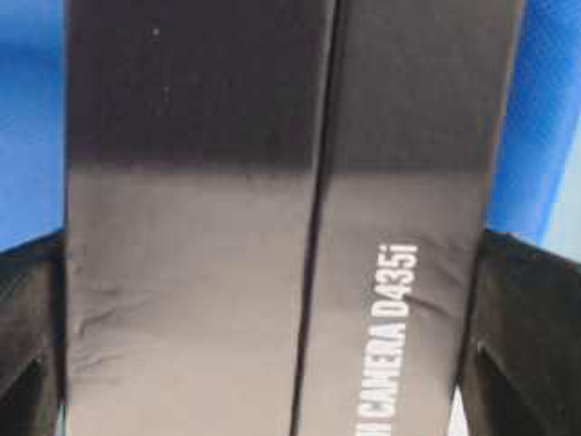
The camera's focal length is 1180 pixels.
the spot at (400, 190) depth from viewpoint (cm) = 14.0
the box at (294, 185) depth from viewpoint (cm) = 14.0
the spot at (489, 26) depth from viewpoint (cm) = 13.5
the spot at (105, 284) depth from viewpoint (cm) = 14.3
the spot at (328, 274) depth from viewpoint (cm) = 14.4
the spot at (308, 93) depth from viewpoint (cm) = 13.5
